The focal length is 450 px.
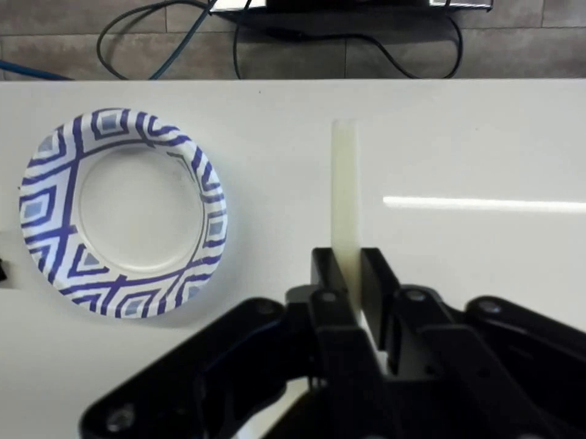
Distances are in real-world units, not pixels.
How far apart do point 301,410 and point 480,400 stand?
0.033m

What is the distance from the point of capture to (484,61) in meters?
1.141

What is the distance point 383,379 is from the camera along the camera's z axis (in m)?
0.090

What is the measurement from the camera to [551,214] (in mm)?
330

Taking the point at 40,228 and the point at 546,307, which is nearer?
the point at 40,228

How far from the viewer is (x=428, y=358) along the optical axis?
10.1cm

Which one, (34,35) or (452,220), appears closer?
(452,220)

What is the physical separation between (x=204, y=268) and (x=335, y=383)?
235mm

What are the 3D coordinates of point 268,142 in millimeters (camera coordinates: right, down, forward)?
(-19, -57, 332)

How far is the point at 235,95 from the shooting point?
32.8cm

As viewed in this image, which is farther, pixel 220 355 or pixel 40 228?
pixel 40 228

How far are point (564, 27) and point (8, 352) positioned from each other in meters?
1.298

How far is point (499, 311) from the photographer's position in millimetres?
121

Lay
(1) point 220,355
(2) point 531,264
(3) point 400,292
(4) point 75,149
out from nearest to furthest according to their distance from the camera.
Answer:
(1) point 220,355 < (3) point 400,292 < (4) point 75,149 < (2) point 531,264

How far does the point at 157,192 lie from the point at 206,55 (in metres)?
0.936

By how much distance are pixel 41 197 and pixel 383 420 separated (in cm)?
31.3

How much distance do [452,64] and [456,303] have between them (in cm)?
96.0

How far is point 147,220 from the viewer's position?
342mm

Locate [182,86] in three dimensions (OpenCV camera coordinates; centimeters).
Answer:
(-8.2, -9.9, 32.9)

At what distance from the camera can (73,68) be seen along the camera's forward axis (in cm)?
118.8

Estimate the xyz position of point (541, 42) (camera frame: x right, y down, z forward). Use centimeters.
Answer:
(60.1, -43.0, 112.5)

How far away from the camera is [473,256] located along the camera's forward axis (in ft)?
1.110

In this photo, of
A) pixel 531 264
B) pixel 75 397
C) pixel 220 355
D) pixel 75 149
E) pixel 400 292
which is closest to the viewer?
pixel 220 355
